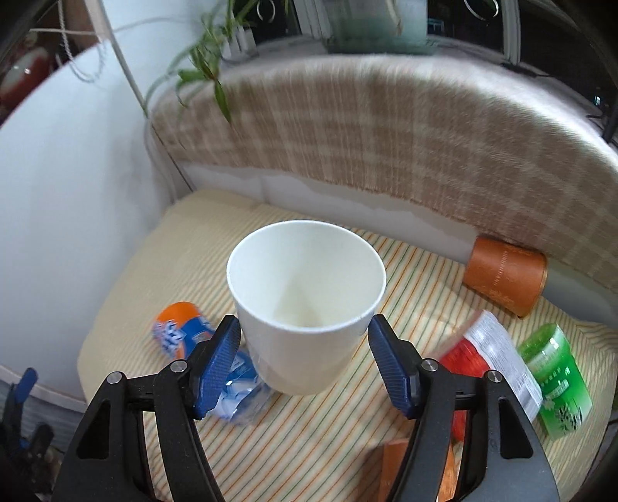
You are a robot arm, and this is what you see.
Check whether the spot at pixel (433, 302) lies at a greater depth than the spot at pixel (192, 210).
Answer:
No
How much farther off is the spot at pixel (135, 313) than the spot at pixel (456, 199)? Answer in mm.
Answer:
~104 millimeters
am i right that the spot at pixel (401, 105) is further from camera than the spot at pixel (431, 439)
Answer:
Yes
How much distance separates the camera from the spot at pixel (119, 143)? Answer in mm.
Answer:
~302 millimeters
